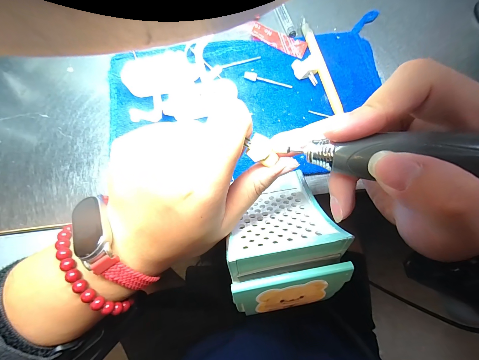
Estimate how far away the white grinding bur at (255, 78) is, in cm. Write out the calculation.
Endpoints: (244, 72), (290, 88)
True size: about 4.9 cm
Size in pixels = sqrt((290 - 244)^2 + (88 - 72)^2) = 49 px
Focal length: about 220 px
Distance = focal length * true size / size in pixels = 220 * 4.9 / 49 = 22.0 cm
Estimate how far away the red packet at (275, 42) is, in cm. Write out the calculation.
Endpoints: (251, 29), (305, 51)
True size: about 6.1 cm
Size in pixels = sqrt((305 - 251)^2 + (51 - 29)^2) = 58 px
Distance = focal length * true size / size in pixels = 220 * 6.1 / 58 = 23.1 cm
